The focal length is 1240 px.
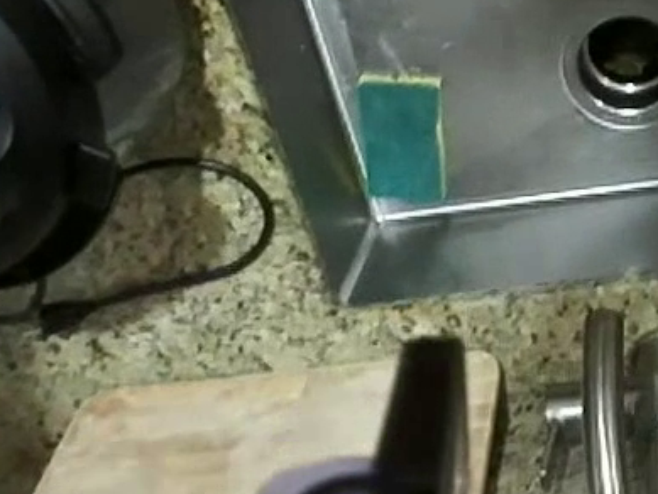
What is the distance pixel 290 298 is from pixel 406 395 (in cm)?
88.1

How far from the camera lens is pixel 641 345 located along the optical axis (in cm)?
94.6

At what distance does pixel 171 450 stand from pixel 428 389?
904 millimetres

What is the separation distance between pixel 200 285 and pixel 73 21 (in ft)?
1.167

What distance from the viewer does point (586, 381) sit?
0.655m

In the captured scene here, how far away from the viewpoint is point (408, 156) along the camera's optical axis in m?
1.083

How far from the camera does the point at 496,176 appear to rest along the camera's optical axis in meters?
1.083

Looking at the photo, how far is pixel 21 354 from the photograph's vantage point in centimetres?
111.8

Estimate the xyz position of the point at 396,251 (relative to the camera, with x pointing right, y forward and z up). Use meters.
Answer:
(0.059, 1.071, -0.004)

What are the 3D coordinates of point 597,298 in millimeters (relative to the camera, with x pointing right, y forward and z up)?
(211, 959, -41)

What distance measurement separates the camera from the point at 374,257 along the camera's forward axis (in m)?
1.072

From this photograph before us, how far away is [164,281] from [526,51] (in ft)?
1.139

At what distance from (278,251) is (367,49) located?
18.9 cm

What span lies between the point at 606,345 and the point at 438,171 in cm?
44.7

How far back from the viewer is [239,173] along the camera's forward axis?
0.967 metres

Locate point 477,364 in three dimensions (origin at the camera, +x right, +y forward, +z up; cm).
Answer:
(12.0, 99.6, -9.5)

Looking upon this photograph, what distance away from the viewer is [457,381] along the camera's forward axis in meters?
0.148

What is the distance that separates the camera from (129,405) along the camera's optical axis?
3.594ft
